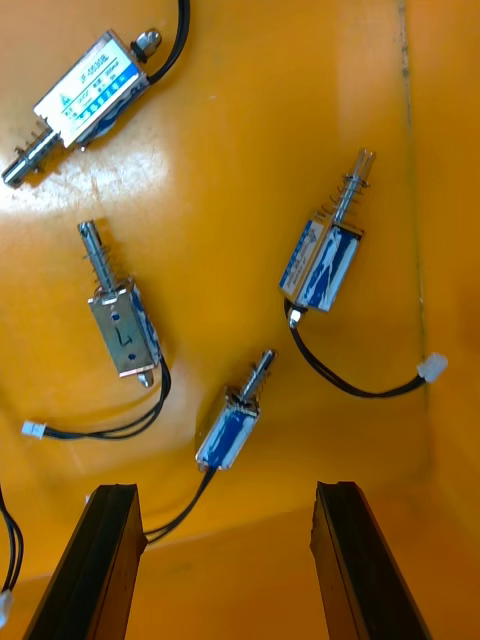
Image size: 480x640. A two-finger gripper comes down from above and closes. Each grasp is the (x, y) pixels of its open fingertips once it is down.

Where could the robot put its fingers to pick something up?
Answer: [[83, 344], [191, 328]]

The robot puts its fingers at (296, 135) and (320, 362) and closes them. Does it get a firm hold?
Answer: No

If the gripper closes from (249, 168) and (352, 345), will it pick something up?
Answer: No

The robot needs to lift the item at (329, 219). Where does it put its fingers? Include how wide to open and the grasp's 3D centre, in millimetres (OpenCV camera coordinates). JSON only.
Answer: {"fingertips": [[269, 220], [372, 260]], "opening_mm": 41, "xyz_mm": [32, -24, 137]}

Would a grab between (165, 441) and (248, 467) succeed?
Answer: Yes

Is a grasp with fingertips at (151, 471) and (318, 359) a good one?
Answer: No

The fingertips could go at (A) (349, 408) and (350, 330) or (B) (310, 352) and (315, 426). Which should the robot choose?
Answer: A

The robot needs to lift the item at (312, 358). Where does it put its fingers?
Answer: [[354, 428], [364, 276]]

